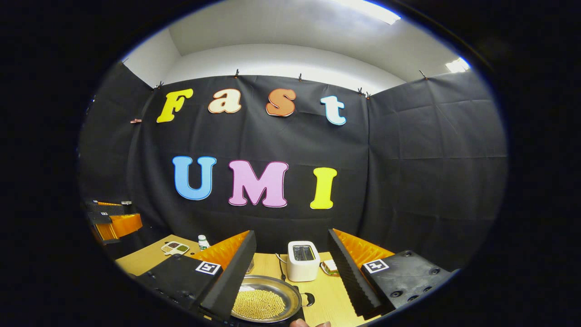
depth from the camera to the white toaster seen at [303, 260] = 45 cm
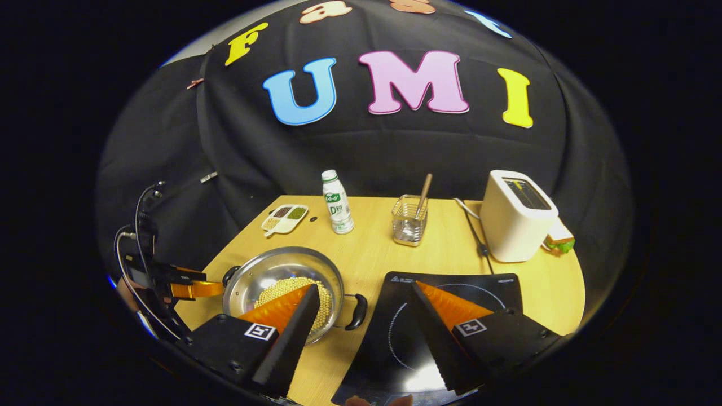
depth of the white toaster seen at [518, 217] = 25 cm
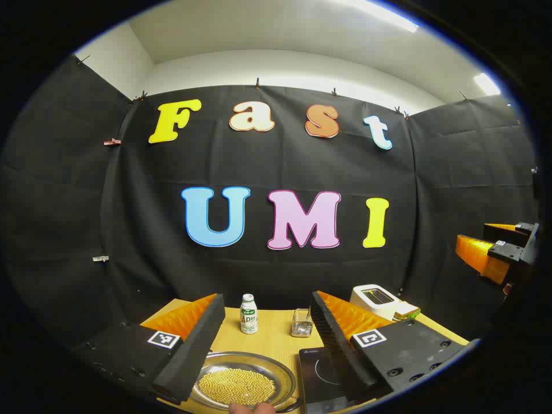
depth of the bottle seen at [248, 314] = 53 cm
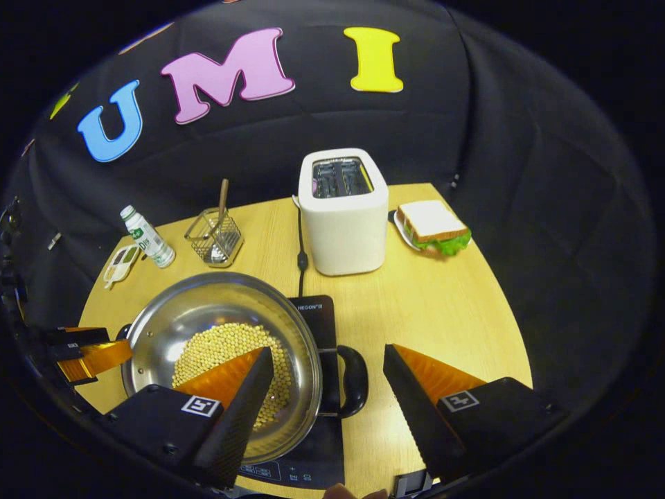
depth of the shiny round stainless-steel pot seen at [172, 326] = 23 cm
